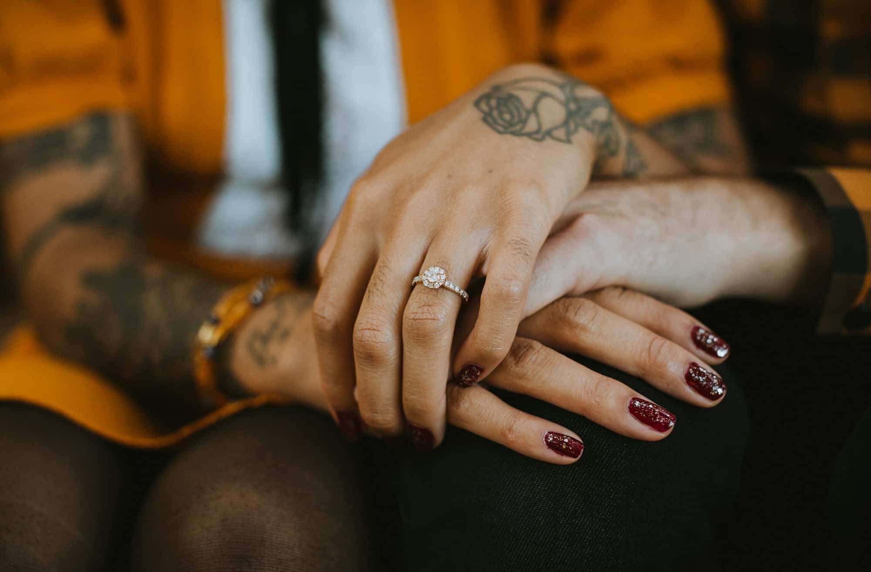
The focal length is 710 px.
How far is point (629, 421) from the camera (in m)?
0.218
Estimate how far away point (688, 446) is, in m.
0.221
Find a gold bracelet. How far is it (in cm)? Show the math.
Position in the image: (226, 327)
Edge pixels: (197, 391), (265, 276)
Size in the image = √((265 − 197)² + (391 − 276)²) = 134 px
Actual size ≈ 6.0 cm
Distance = focal length × actual size ÷ size in the image = 710 × 6.0 ÷ 134 = 31.8 cm
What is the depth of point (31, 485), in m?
0.237
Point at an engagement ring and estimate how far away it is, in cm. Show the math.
Position in the image: (438, 281)
Edge pixels: (414, 276), (467, 294)
Size in the image = √((467 − 414)² + (294 − 276)²) = 56 px
Actual size ≈ 1.7 cm
Distance = focal length × actual size ÷ size in the image = 710 × 1.7 ÷ 56 = 21.6 cm
